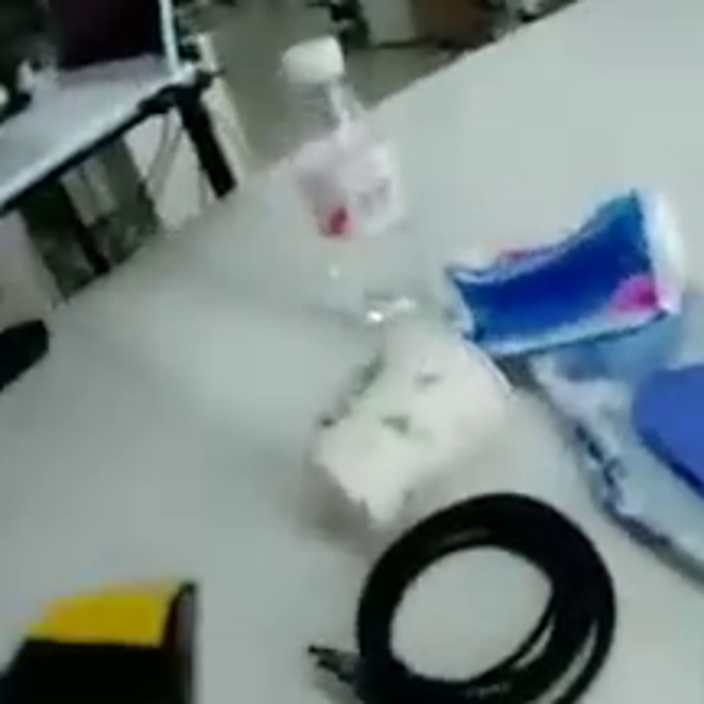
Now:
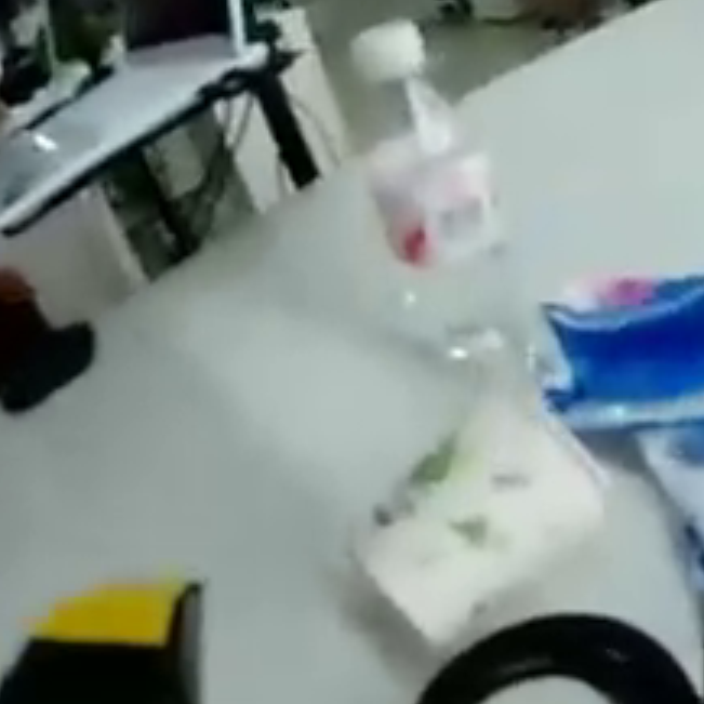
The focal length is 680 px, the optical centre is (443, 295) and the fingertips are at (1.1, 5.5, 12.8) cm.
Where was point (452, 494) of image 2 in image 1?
[382, 395]
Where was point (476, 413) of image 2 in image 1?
[397, 333]
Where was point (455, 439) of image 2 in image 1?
[382, 354]
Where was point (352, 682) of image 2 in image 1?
[310, 570]
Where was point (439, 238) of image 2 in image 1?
[359, 215]
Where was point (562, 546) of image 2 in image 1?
[473, 436]
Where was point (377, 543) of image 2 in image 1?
[323, 440]
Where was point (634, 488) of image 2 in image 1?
[529, 403]
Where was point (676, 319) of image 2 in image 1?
[554, 267]
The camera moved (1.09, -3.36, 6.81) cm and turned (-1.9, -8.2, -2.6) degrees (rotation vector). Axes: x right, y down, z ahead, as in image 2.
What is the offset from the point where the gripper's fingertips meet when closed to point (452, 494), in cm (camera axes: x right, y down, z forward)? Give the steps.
Same point in image 1: (382, 395)
Lens distortion: small
Without the rotation = (382, 395) rotated by (1.9, 8.2, 2.6) degrees = (476, 371)
Shift in y = 371 - 494 = -123 px
Pixels from centre = 371 - 295 = 76 px
Depth = (focal length * move down - pixels from centre * move ahead) / shift = (680 * (-3.36) - 76 * 6.81) / (-123) = (-2284.8 - 517.56) / (-123) = -2802.36 / (-123) = 22.8 cm
Right of the camera ≈ 0.3 cm
Down from the camera ≈ 6.9 cm
From the fingertips = (right, down, depth) - fingertips = (0.3, 6.9, 22.8) - (1.1, 5.5, 12.8) = (-0.8, 1.4, 10.0) cm
Between the fingers? no
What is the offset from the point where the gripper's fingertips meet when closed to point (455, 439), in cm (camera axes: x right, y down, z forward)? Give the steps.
Same point in image 1: (382, 354)
Lens distortion: small
Without the rotation = (382, 354) rotated by (1.9, 8.2, 2.6) degrees = (477, 331)
Shift in y = 331 - 439 = -108 px
Pixels from centre = 331 - 295 = 36 px
Depth = (focal length * move down - pixels from centre * move ahead) / shift = (680 * (-3.36) - 36 * 6.81) / (-108) = (-2284.8 - 245.16) / (-108) = -2529.96 / (-108) = 23.4 cm
Right of the camera = (x - centre x) * depth / focal length = (455 - 443) * 23.4 / 680 = 0.4 cm
Down from the camera = (y - centre y) * depth / focal length = (439 - 295) * 23.4 / 680 = 5.0 cm
From the fingertips = (right, down, depth) - fingertips = (0.4, 5.0, 23.4) - (1.1, 5.5, 12.8) = (-0.7, -0.5, 10.6) cm
Between the fingers? no
